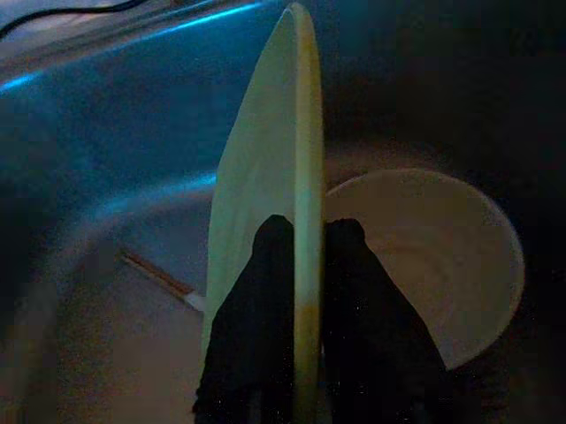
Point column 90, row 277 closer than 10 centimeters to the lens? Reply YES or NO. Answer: NO
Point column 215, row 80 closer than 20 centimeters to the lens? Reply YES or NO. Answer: NO
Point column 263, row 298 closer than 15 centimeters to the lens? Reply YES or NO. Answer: YES
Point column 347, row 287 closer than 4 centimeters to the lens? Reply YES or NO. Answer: NO
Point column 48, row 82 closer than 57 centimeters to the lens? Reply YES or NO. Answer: YES
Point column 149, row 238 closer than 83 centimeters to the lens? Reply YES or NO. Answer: YES
